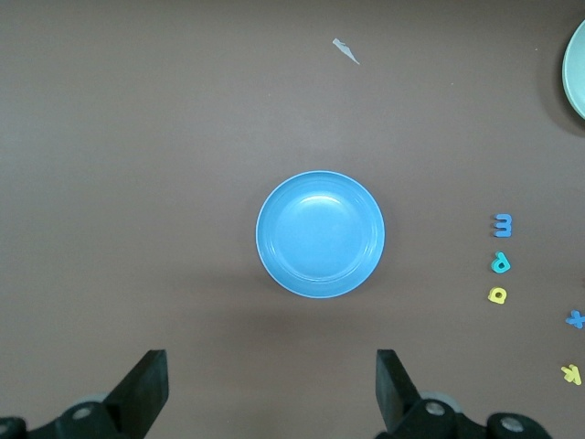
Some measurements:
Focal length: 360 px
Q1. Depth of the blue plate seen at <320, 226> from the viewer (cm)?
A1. 56.0cm or so.

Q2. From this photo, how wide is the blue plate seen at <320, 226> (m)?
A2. 0.196m

